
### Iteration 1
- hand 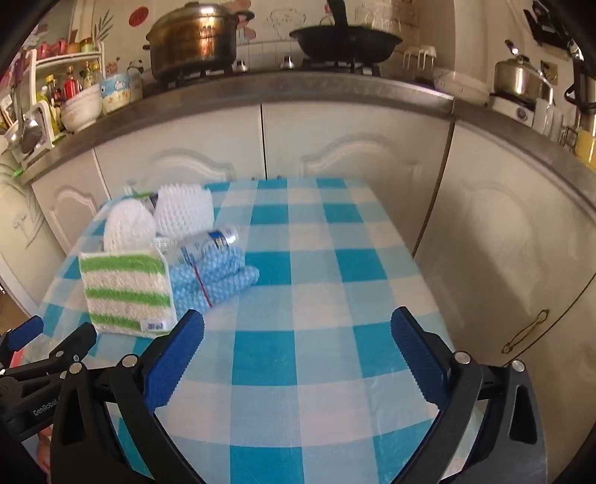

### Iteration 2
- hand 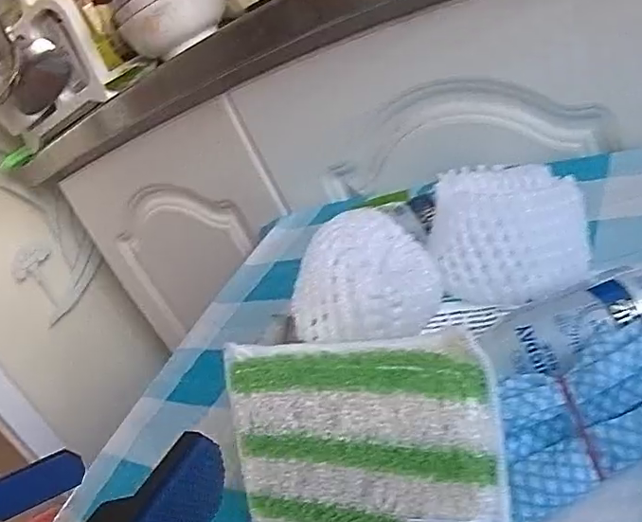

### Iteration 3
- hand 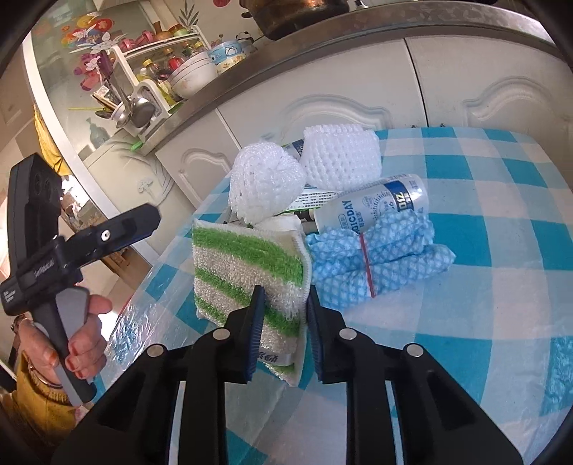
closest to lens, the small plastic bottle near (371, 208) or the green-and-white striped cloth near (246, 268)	The green-and-white striped cloth
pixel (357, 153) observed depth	7.8 inches
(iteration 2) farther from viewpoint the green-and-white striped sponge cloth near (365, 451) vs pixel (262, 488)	Pixel (262, 488)
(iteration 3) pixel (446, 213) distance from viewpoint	6.3 inches
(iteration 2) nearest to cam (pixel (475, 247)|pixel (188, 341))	Pixel (475, 247)
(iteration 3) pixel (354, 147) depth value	7.8 inches
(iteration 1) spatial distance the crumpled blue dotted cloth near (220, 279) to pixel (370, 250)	7.2 inches
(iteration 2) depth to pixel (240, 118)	22.9 inches
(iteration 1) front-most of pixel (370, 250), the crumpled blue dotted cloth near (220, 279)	The crumpled blue dotted cloth near (220, 279)
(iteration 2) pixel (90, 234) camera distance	33.8 inches
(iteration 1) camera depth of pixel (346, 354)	7.2 inches
